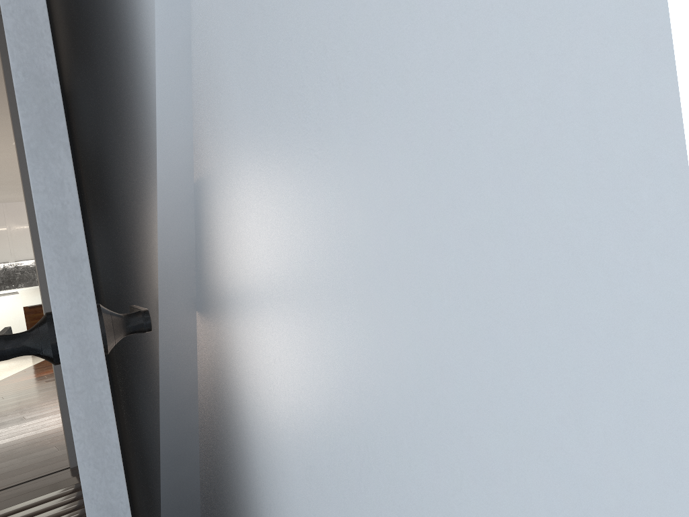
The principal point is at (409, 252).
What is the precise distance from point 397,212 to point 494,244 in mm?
83

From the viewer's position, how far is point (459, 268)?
283 millimetres

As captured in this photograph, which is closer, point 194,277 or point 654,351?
point 654,351

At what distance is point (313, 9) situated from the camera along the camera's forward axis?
1.25 feet

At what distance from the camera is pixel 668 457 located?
0.64ft

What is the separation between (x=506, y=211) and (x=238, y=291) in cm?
47

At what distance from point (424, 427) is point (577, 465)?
118mm

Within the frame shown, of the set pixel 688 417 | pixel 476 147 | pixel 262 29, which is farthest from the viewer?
pixel 262 29

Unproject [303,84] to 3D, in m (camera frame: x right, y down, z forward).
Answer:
(-0.07, -0.12, 0.42)

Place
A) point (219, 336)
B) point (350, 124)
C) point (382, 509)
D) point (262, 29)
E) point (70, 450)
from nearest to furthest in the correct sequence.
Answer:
point (350, 124), point (382, 509), point (262, 29), point (219, 336), point (70, 450)

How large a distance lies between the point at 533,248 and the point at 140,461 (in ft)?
4.02

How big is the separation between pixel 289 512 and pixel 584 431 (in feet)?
1.53

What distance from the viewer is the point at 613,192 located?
0.65 ft

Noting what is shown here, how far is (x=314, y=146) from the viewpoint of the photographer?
41 centimetres

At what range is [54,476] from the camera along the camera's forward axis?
10.4ft

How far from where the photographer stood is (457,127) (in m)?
0.27

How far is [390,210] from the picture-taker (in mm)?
333

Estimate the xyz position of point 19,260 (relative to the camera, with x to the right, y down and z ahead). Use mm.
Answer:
(-6775, 132, 10289)

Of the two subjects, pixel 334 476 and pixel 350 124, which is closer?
pixel 350 124

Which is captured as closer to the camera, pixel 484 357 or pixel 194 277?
pixel 484 357

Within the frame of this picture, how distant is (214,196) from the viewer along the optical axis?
684 mm

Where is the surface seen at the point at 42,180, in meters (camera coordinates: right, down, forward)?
(-0.37, -0.07, 0.60)

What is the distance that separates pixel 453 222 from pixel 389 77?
0.30 ft
